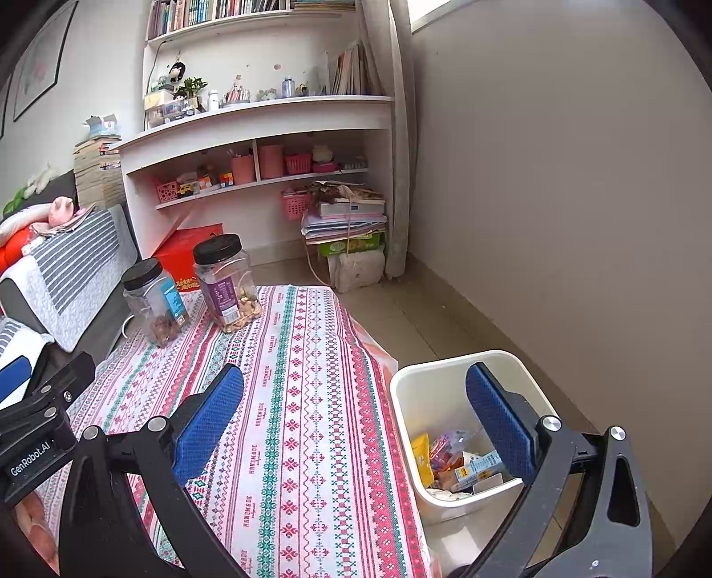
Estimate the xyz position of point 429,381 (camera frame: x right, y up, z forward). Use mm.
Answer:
(115, -143, 405)

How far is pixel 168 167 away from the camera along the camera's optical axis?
937 millimetres

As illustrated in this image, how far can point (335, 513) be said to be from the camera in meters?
0.217

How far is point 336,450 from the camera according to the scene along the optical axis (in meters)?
0.287

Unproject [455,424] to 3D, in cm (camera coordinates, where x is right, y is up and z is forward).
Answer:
(19.6, -26.6, 47.2)

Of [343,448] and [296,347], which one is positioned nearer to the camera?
[343,448]

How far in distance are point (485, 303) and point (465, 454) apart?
0.486m

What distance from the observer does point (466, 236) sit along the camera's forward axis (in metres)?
0.816

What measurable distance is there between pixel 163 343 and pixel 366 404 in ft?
1.362

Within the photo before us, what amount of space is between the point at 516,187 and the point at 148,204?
128.1cm

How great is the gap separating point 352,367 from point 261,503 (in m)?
0.241

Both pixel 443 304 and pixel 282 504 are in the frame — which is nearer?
pixel 282 504

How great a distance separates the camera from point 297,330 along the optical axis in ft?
1.564

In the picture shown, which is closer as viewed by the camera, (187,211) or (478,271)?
(478,271)

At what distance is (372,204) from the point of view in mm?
1005

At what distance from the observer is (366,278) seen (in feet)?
3.592

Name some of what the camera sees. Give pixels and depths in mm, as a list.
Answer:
- white trash bin [410, 391]: 403 mm

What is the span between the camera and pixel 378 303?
1.020m
